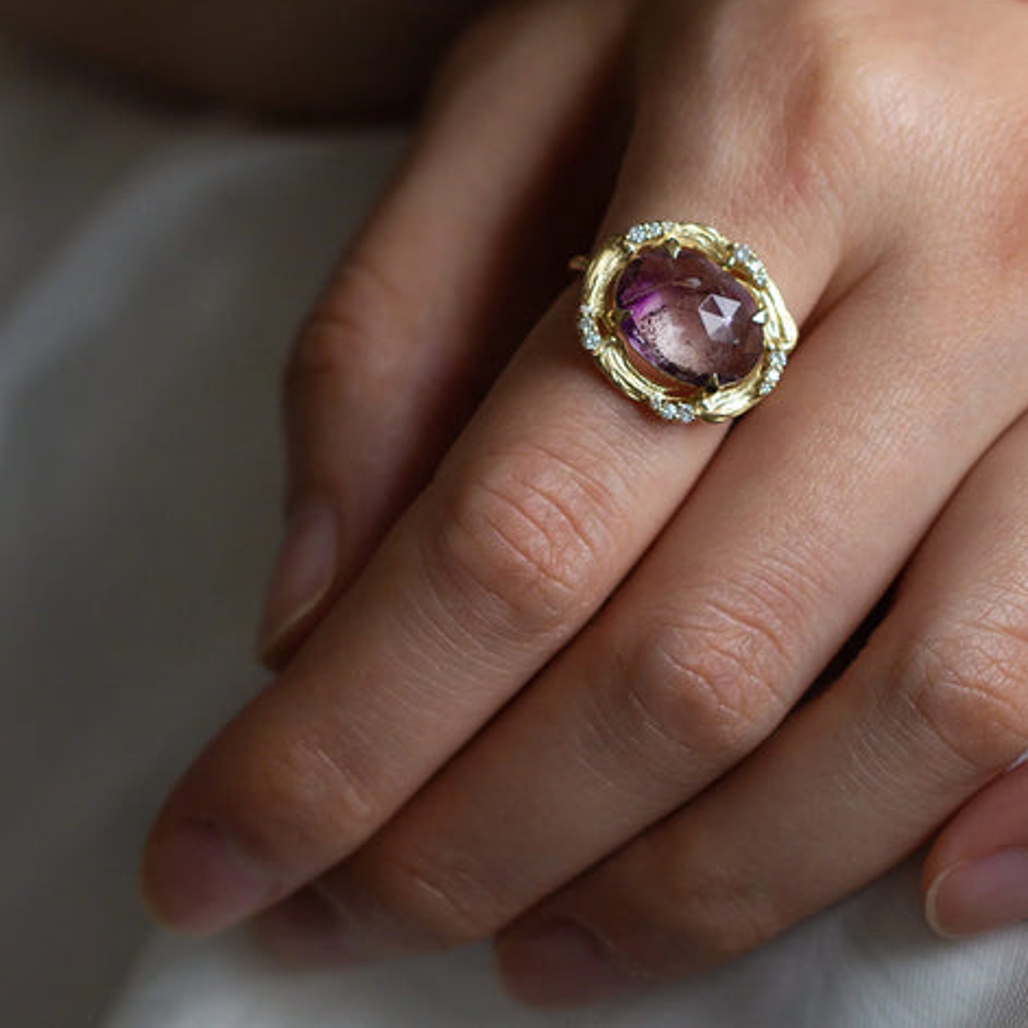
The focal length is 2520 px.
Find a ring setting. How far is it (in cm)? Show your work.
Position in the image: (684, 321)
Edges: (586, 258), (778, 383)
Apparent span = sqrt((778 - 586)**2 + (383 - 258)**2) = 229 px
Physical span ~ 1.9 cm
Depth = focal length * physical span / apparent span = 2520 * 1.9 / 229 = 20.9 cm
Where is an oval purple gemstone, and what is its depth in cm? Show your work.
Position in the image: (688, 317)
Edges: (625, 269), (754, 369)
Apparent span = sqrt((754 - 625)**2 + (369 - 269)**2) = 163 px
Physical span ~ 1.4 cm
Depth = focal length * physical span / apparent span = 2520 * 1.4 / 163 = 21.6 cm
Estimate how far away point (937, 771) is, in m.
0.201
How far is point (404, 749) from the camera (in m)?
0.205
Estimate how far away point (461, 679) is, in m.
0.204
